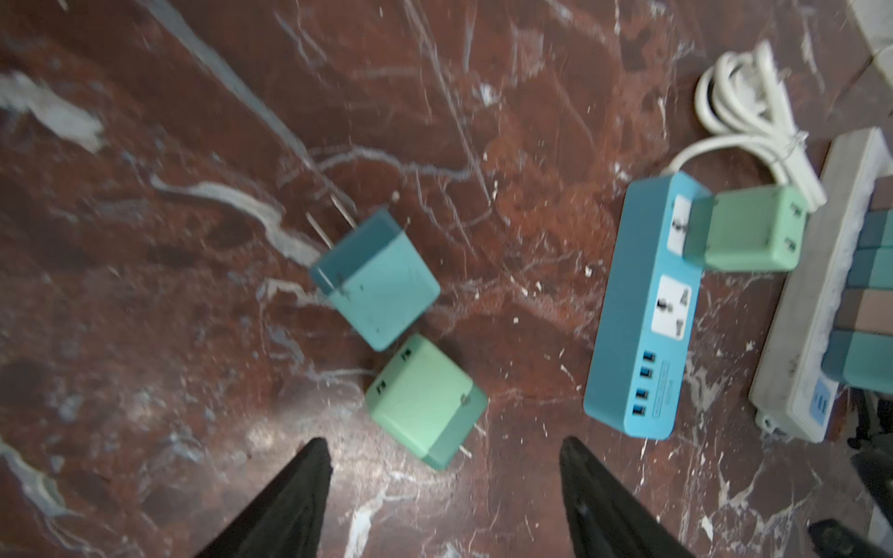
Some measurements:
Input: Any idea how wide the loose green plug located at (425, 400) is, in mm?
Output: My estimate is 51 millimetres.
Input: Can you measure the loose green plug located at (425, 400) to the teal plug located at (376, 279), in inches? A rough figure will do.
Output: Approximately 2 inches.
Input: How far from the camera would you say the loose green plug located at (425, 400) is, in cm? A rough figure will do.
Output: That's 14 centimetres.
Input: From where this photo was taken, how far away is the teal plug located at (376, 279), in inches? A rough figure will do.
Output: Approximately 5 inches.
